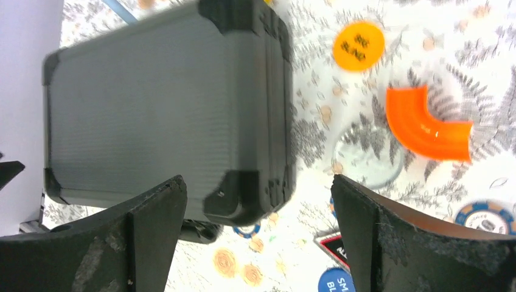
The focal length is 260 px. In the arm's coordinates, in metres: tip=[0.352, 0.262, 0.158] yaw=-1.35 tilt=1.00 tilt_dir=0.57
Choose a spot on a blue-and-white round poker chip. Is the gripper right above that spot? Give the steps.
Blue-and-white round poker chip: at (484, 216)
Spot straight below the gripper: (325, 170)
Offset right in the image ≈ 0.132 m
Offset up in the image ≈ -0.036 m
Image right, in the arm's axes = (cos(yaw), sin(yaw)) = (cos(-1.35), sin(-1.35)) = (0.219, -0.976)
Image up, in the arm's axes = (-sin(yaw), cos(yaw)) = (0.976, 0.219)
Move = offset right × image right + offset up × image up = 0.132 × (0.219, -0.976) + (-0.036) × (0.976, 0.219) = (-0.006, -0.137) m
Target = tip + move = (0.352, 0.262) + (-0.006, -0.137) = (0.346, 0.125) m
Distance to move = √((-0.006)² + (-0.137)²) = 0.137 m
Lined up (within 0.02 m)? 0.137 ≥ 0.02, so no
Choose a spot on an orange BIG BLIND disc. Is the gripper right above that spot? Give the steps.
Orange BIG BLIND disc: at (359, 45)
Spot straight below the gripper: (325, 170)
Offset right in the image ≈ 0.037 m
Offset up in the image ≈ 0.124 m
Image right, in the arm's axes = (cos(yaw), sin(yaw)) = (cos(-1.35), sin(-1.35)) = (0.219, -0.976)
Image up, in the arm's axes = (-sin(yaw), cos(yaw)) = (0.976, 0.219)
Move = offset right × image right + offset up × image up = 0.037 × (0.219, -0.976) + 0.124 × (0.976, 0.219) = (0.129, -0.009) m
Target = tip + move = (0.352, 0.262) + (0.129, -0.009) = (0.481, 0.253) m
Distance to move = √(0.129² + (-0.009)²) = 0.129 m
Lined up (within 0.02 m)? 0.129 ≥ 0.02, so no
